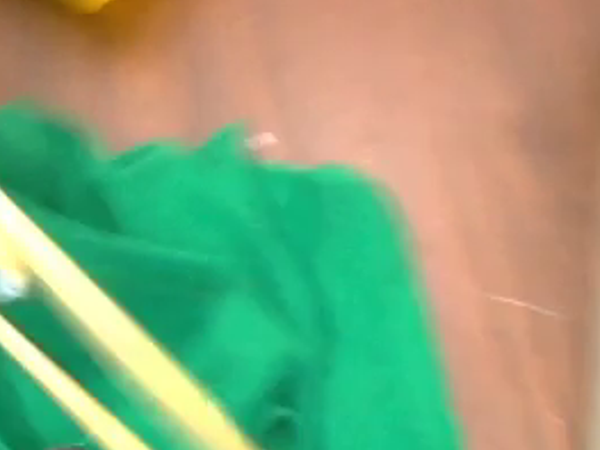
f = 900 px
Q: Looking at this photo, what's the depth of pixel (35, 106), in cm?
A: 50.1
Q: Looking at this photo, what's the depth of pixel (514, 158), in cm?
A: 47.9
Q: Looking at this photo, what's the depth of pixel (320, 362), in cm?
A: 42.9
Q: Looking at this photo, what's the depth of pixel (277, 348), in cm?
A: 41.1
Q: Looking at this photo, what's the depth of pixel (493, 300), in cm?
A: 44.9
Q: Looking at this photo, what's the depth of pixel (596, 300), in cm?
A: 44.2
